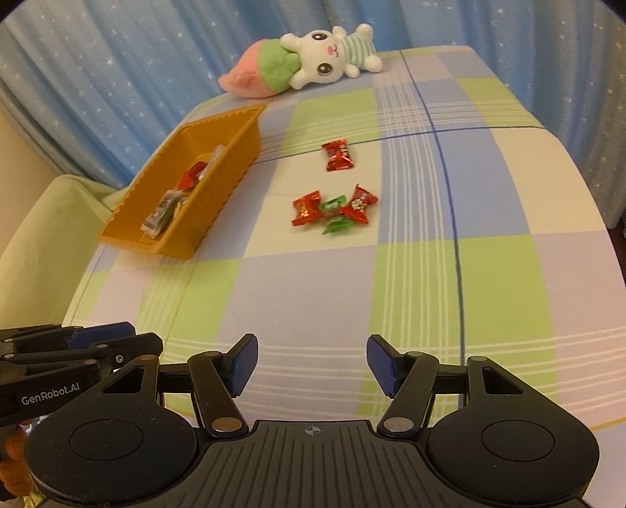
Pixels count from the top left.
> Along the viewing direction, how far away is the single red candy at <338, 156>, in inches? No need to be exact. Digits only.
13
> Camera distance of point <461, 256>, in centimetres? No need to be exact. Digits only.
23
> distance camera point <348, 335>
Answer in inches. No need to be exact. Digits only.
9
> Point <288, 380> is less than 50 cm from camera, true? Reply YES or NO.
YES
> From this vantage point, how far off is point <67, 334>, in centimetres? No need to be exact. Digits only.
15
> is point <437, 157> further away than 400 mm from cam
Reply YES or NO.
NO
